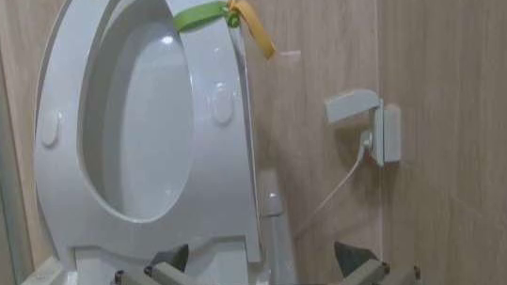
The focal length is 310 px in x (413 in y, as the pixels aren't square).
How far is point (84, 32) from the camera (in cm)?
51.9
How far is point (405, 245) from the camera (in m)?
0.666
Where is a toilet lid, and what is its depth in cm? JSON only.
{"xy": [145, 171], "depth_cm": 56.7}
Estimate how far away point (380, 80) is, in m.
0.784
